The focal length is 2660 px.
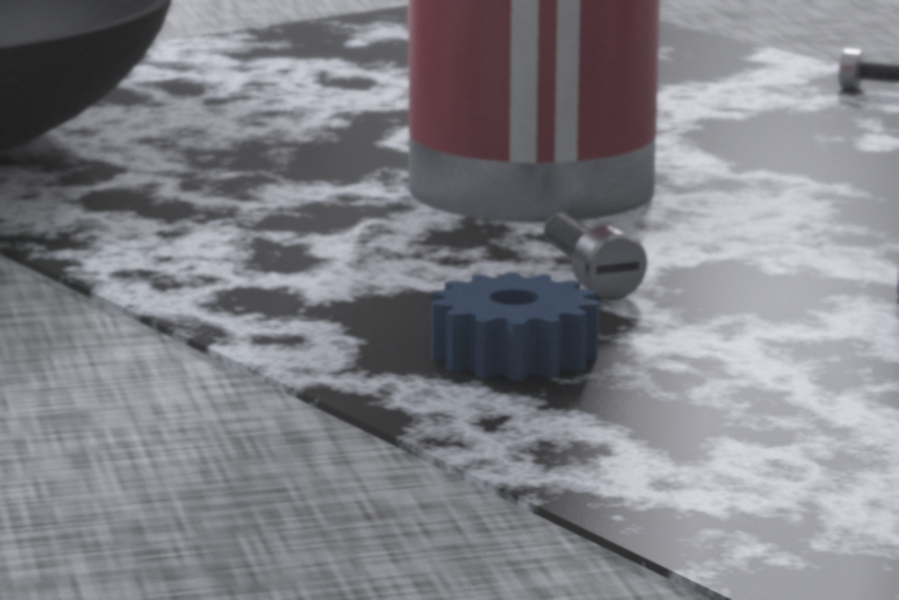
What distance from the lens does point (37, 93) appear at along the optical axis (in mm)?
659

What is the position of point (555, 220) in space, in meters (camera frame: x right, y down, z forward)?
(0.024, -0.018, 0.608)

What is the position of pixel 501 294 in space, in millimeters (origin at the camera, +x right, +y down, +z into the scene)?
(11, -1, 553)

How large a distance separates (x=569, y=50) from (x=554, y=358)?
0.394 ft

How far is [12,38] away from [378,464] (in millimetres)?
311

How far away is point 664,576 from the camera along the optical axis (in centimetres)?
44.7

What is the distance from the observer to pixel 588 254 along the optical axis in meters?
0.581

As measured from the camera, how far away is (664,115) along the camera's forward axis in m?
0.748

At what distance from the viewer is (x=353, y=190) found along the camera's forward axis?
672mm

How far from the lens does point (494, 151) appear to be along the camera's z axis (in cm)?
64.1

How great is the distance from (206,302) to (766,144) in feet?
0.649

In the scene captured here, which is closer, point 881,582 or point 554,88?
point 881,582

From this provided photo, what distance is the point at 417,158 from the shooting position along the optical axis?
2.164ft

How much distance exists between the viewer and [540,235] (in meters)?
0.634

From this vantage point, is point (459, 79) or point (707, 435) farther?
point (459, 79)

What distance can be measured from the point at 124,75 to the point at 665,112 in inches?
6.18
